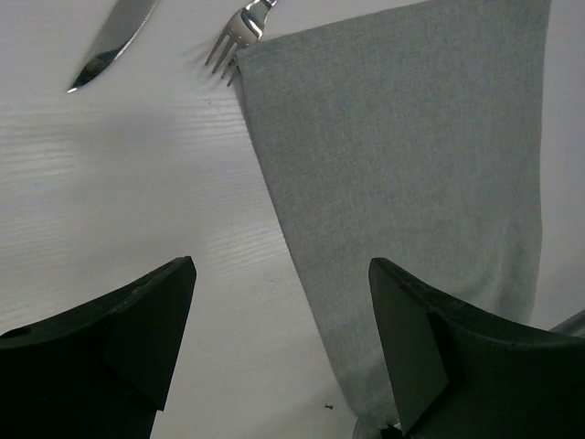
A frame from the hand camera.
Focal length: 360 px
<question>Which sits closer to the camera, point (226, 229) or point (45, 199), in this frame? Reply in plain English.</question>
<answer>Point (45, 199) is the nearer one.</answer>
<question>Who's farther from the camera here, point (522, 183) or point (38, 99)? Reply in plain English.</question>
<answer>Point (522, 183) is the more distant one.</answer>
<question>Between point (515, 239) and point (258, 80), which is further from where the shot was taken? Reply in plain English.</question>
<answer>The farther one is point (515, 239).</answer>
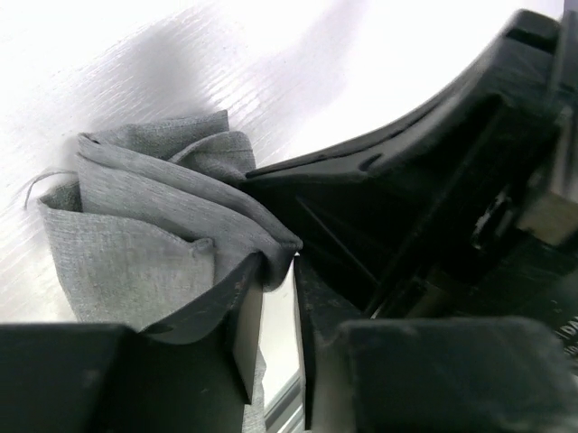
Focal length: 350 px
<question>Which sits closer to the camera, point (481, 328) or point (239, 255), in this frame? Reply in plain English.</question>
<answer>Point (481, 328) is the nearer one.</answer>
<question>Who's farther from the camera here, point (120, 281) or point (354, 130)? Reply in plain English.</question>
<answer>Point (354, 130) is the more distant one.</answer>
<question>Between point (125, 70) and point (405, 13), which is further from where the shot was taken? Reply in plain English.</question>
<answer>The farther one is point (405, 13).</answer>
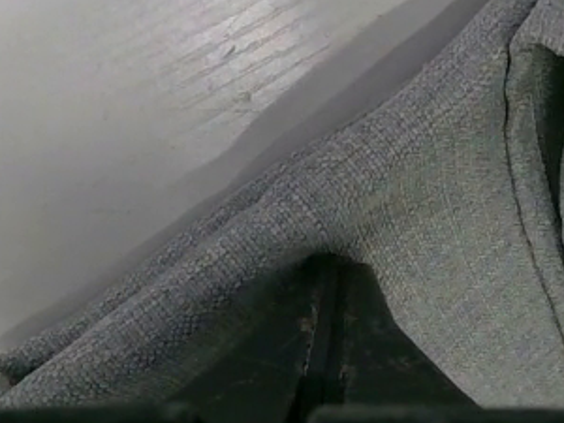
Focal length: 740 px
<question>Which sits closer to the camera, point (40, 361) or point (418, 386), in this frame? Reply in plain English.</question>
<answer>Point (418, 386) is the nearer one.</answer>
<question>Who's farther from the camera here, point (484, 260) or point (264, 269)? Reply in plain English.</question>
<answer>Point (484, 260) is the more distant one.</answer>
